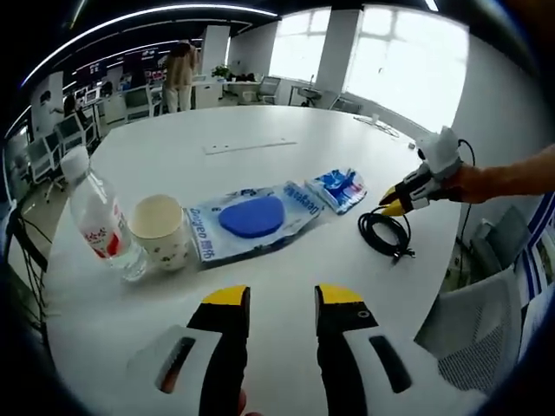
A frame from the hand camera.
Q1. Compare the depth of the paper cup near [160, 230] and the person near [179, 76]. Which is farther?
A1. The person is deeper.

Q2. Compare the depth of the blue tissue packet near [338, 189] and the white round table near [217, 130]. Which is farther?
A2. The white round table is deeper.

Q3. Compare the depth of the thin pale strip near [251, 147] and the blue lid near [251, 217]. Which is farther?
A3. The thin pale strip is deeper.

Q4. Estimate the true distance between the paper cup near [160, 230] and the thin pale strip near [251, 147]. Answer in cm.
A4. Somewhere around 38.4 cm.

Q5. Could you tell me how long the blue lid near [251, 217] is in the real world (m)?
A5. My estimate is 0.103 m.

